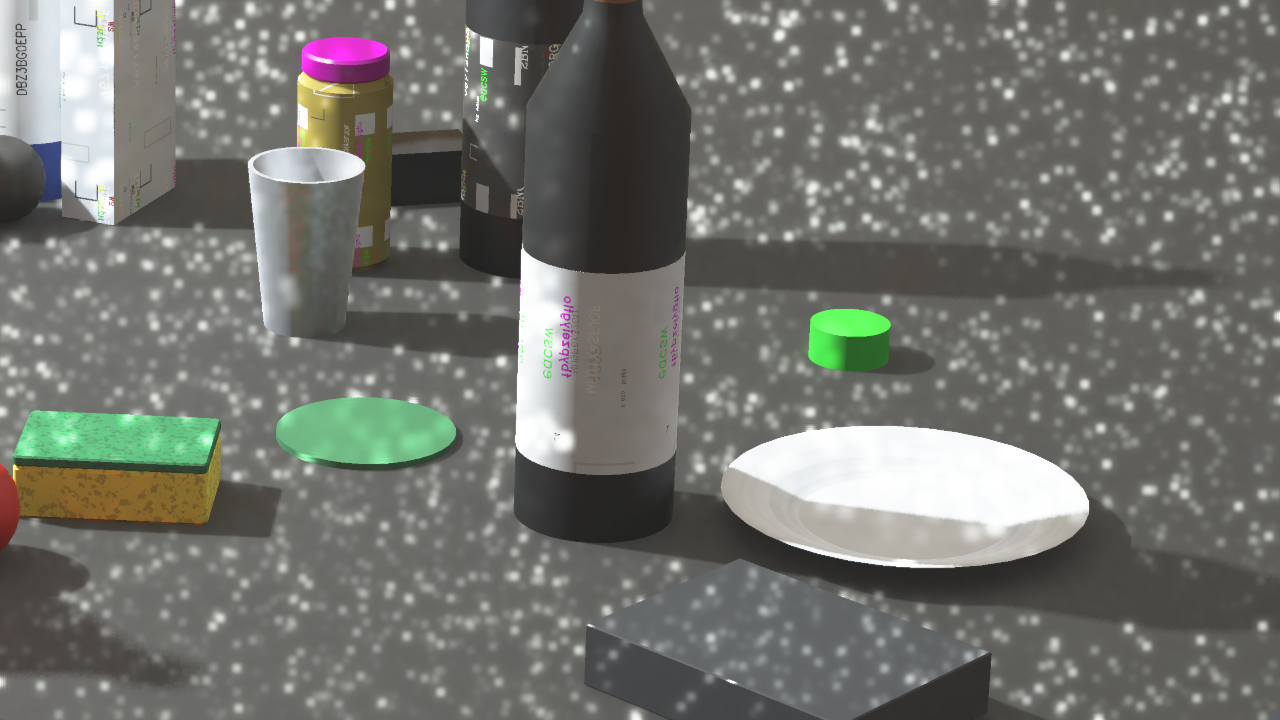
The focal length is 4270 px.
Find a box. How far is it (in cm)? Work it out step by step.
Location: (779, 655)
Edge pixels: (586, 639), (955, 639)
Span in the image = 955 - 586 = 369 px
Actual span ≈ 18.4 cm
Depth = focal length · actual span / span in the image = 4270 · 18.4 / 369 = 212.9 cm
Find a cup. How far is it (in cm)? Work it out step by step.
Location: (305, 236)
Edge pixels: (306, 147), (306, 337)
Span in the image = 337 - 147 = 190 px
Actual span ≈ 11.8 cm
Depth = focal length · actual span / span in the image = 4270 · 11.8 / 190 = 265.2 cm
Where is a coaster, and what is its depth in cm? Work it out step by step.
Location: (366, 433)
Edge pixels: (276, 434), (455, 434)
Span in the image = 455 - 276 = 179 px
Actual span ≈ 10.2 cm
Depth = focal length · actual span / span in the image = 4270 · 10.2 / 179 = 243.3 cm
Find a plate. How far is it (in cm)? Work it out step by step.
Location: (905, 496)
Edge pixels: (721, 484), (1088, 510)
Span in the image = √((1088 - 721)² + (510 - 484)²) = 368 px
Actual span ≈ 20.2 cm
Depth = focal length · actual span / span in the image = 4270 · 20.2 / 368 = 234.4 cm
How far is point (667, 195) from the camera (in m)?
2.262
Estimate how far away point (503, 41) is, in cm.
265.8
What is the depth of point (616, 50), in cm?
224.0
